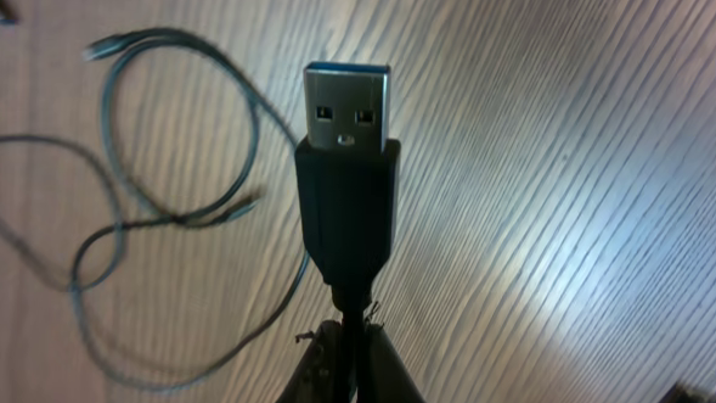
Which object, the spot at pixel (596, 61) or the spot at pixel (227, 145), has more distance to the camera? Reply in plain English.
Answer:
My answer is the spot at pixel (227, 145).
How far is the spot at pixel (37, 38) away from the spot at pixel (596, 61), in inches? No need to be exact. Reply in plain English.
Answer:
Best guess: 15 inches.
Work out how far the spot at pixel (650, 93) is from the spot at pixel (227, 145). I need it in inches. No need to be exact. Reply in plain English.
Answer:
I get 11 inches.
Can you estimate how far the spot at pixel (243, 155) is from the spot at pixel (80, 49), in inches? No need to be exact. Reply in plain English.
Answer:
approx 5 inches
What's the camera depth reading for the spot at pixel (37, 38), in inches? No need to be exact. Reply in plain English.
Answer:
Somewhere near 11 inches.
